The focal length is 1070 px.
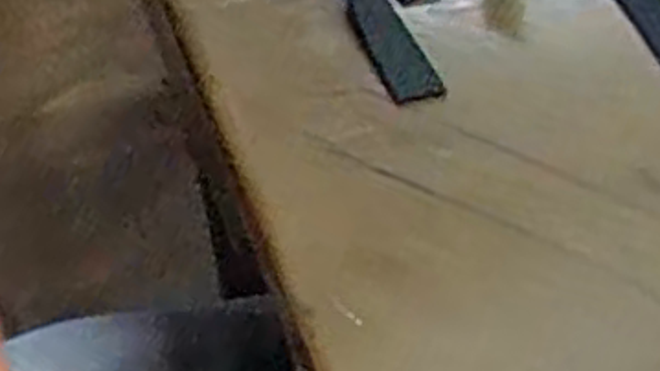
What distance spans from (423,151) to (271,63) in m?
0.075

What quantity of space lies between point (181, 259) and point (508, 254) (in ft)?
0.591

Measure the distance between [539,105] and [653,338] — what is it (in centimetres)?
9.2

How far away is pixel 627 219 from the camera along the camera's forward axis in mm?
283

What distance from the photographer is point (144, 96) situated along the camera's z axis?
407 millimetres

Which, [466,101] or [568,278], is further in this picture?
[466,101]

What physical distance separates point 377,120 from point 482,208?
0.160ft

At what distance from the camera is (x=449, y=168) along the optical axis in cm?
30.1

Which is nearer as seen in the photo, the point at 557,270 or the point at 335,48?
the point at 557,270

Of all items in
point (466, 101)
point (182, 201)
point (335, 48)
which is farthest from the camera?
point (182, 201)

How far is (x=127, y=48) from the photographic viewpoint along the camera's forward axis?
1.368ft

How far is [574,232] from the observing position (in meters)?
0.280

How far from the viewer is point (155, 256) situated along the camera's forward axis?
429 mm

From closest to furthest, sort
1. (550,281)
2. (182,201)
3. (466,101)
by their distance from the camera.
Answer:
(550,281), (466,101), (182,201)

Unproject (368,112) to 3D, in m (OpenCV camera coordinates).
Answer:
(0.012, -0.022, 0.326)

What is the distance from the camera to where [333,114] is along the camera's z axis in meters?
0.327

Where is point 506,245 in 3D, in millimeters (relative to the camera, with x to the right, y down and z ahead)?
(46, 16, 280)

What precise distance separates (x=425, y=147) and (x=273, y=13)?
0.100m

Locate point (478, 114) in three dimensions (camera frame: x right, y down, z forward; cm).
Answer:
(4.5, -2.1, 31.9)

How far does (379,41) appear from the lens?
0.359 meters

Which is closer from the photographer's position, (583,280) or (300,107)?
(583,280)

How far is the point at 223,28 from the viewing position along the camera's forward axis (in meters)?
0.379

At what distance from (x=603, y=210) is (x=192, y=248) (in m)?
0.185
